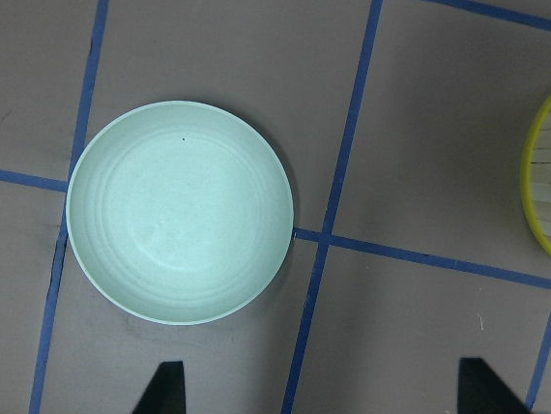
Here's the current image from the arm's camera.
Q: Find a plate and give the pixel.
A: (180, 222)
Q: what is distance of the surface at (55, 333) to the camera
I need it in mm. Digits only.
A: 439
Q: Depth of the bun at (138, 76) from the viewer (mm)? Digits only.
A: not visible
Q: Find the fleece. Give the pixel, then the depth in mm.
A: not in view
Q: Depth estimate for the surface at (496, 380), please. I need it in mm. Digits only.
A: 128
